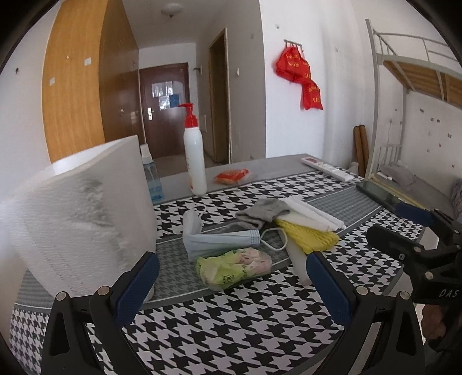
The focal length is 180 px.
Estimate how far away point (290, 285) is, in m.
0.186
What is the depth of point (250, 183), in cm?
43.7
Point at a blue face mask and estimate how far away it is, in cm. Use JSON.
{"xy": [198, 244], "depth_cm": 20.5}
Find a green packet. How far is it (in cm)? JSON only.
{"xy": [219, 272], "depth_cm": 16.9}
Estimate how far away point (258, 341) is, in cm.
12.9
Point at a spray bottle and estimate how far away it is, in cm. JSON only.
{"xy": [193, 137], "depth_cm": 33.1}
